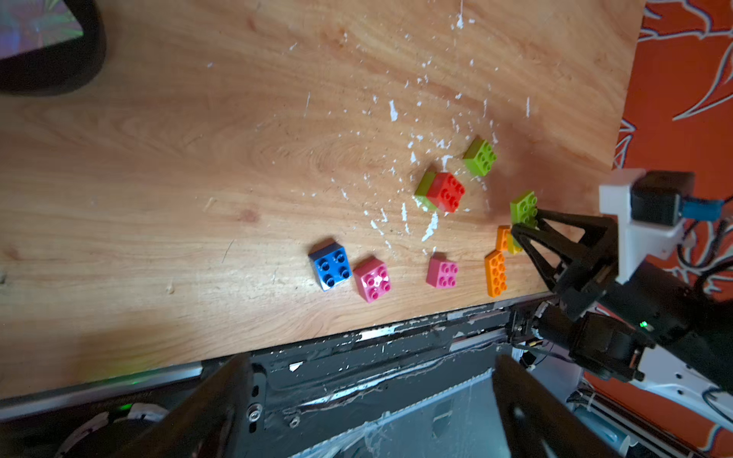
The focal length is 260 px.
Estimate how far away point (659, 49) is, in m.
0.564
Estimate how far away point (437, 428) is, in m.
0.392
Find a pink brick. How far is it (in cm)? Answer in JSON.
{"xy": [372, 275], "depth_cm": 26.8}
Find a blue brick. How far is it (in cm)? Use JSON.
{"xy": [332, 268], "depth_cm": 24.3}
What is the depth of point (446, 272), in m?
0.319
